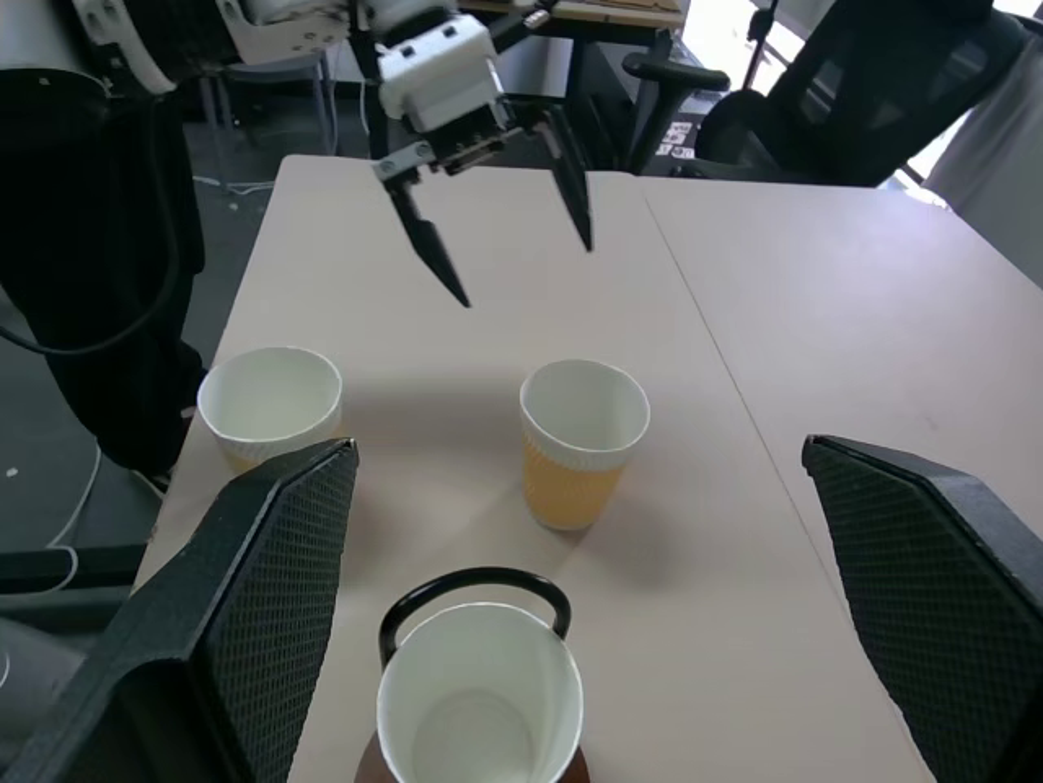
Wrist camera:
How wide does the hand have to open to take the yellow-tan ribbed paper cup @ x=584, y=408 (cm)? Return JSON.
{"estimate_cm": 6.2}
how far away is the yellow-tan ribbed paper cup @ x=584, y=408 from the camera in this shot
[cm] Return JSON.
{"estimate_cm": 39.0}
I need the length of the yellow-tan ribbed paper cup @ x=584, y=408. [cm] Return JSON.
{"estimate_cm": 9.7}
